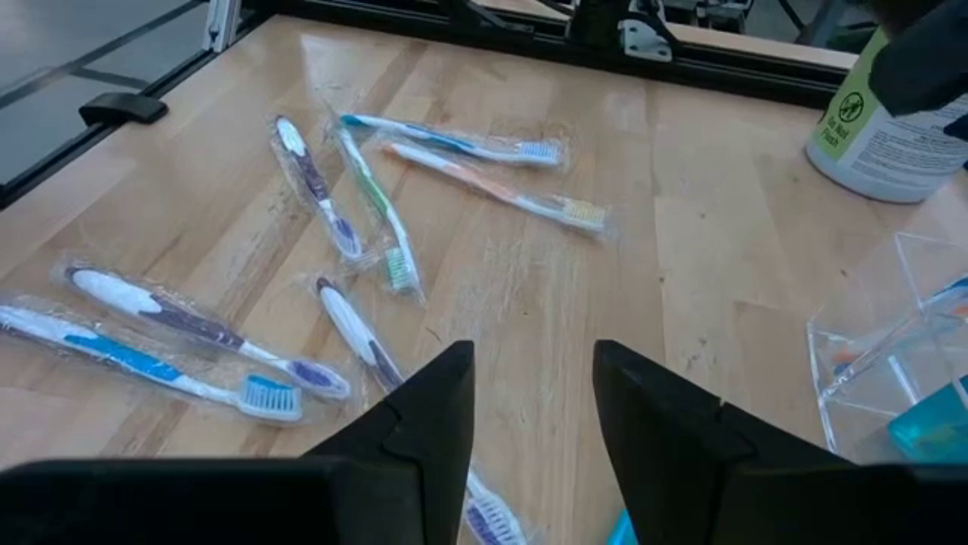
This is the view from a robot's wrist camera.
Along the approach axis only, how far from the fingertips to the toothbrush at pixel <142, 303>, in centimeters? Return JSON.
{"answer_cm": 14}
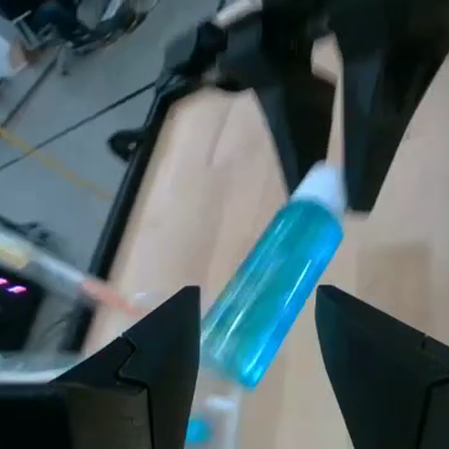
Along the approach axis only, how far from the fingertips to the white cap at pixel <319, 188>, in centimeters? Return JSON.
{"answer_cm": 5}
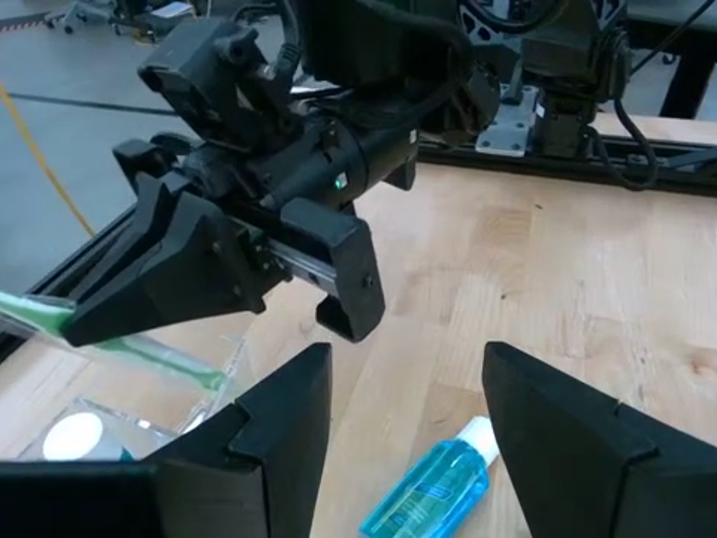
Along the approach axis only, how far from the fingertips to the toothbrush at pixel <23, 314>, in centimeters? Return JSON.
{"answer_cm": 6}
